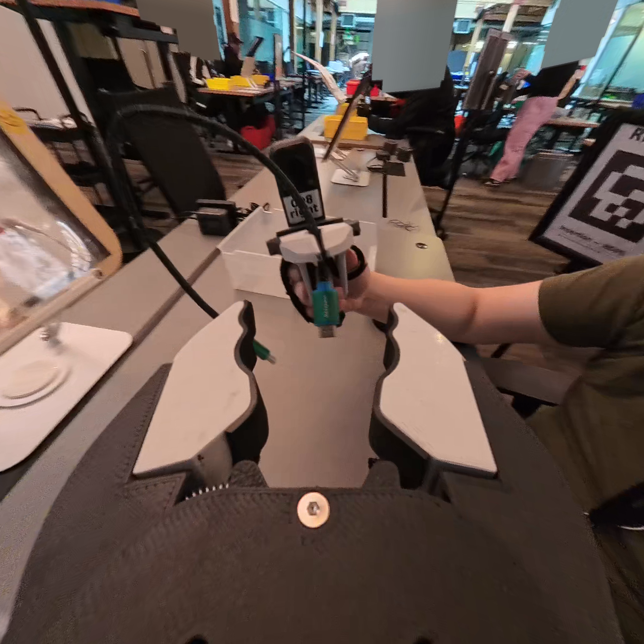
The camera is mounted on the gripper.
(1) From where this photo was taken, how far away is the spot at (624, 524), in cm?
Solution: Depth: 29.6 centimeters.
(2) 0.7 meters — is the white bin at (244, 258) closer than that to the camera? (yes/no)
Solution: yes
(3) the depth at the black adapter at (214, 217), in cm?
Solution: 71.0 centimeters.
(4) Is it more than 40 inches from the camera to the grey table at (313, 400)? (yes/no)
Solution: no
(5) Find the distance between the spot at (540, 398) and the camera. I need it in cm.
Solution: 55.2 centimeters, roughly.
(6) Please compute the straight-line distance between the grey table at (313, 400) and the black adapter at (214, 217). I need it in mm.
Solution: The distance is about 568 millimeters.
